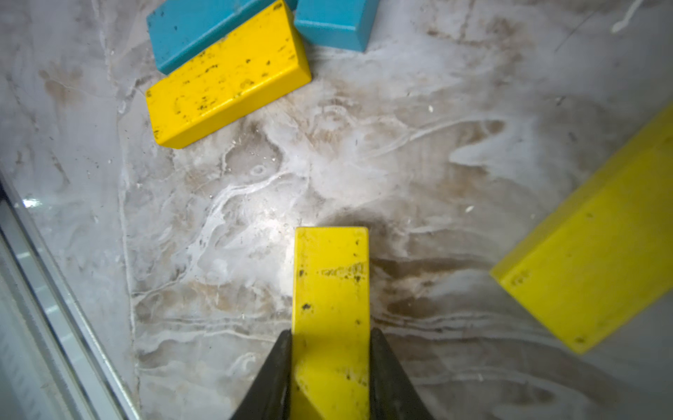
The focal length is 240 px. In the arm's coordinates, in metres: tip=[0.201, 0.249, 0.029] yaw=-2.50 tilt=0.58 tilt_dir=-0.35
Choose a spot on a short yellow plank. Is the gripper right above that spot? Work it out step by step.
Short yellow plank: at (590, 268)
Where the gripper would land: (333, 342)
Error right in the image ≈ 0.079 m
Error up in the image ≈ 0.034 m
Image right, in the arm's axes = (cos(yaw), sin(yaw)) = (cos(-2.50), sin(-2.50)) = (-0.801, -0.598)
Image up, in the arm's axes = (-sin(yaw), cos(yaw)) = (0.598, -0.801)
Move = error right × image right + error up × image up = 0.079 × (-0.801, -0.598) + 0.034 × (0.598, -0.801) = (-0.043, -0.074) m
Target = tip + move = (0.201, 0.249) + (-0.043, -0.074) = (0.158, 0.175) m
Length of the move = √((-0.043)² + (-0.074)²) = 0.086 m
Lined up (within 0.02 m)? 0.086 ≥ 0.02, so no
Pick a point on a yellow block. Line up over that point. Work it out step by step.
Yellow block: at (253, 67)
Where the gripper would land: (333, 342)
Error right in the image ≈ -0.036 m
Error up in the image ≈ 0.108 m
Image right, in the arm's axes = (cos(yaw), sin(yaw)) = (cos(-2.50), sin(-2.50)) = (-0.801, -0.598)
Image up, in the arm's axes = (-sin(yaw), cos(yaw)) = (0.598, -0.801)
Move = error right × image right + error up × image up = -0.036 × (-0.801, -0.598) + 0.108 × (0.598, -0.801) = (0.093, -0.065) m
Target = tip + move = (0.201, 0.249) + (0.093, -0.065) = (0.294, 0.184) m
Length of the move = √(0.093² + (-0.065)²) = 0.113 m
Lined up already (within 0.02 m)? 0.113 ≥ 0.02, so no
